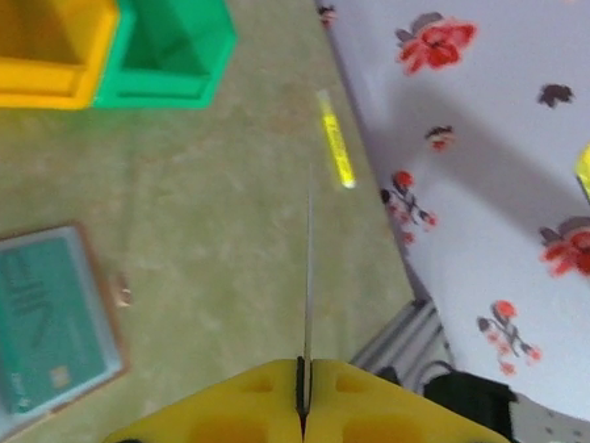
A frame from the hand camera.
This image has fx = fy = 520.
Of point (x=539, y=377) and point (x=258, y=40), which lies nearer to the camera?
Answer:
Of point (x=539, y=377) and point (x=258, y=40), the shallower in depth is point (x=258, y=40).
Between point (x=560, y=172) and point (x=187, y=29), which is further from where the shot was taken?
Answer:
From the camera's viewpoint, the farther of point (x=187, y=29) and point (x=560, y=172) is point (x=560, y=172).
how far away is point (x=5, y=385) from the camera in this shot
Answer:
The distance from the camera to point (x=5, y=385) is 10.7 in.
Estimate how far from the lens point (x=90, y=95) is.
Answer:
The range from the camera to point (x=90, y=95) is 12.9 in.
Give an estimate of the distance between point (x=252, y=417) and point (x=560, y=172).
Answer:
Point (x=560, y=172) lies at a distance from point (x=252, y=417) of about 29.1 in.
Range to point (x=252, y=417)?
Answer:
The distance from the camera to point (x=252, y=417) is 2.8 in.
Please compute the straight-line distance between point (x=5, y=385) and point (x=258, y=40).
Answer:
The distance of point (x=5, y=385) from point (x=258, y=40) is about 17.9 in.
I'm wondering how far point (x=90, y=95) is from point (x=539, y=377).
Answer:
Between point (x=539, y=377) and point (x=90, y=95), the distance is 28.8 in.
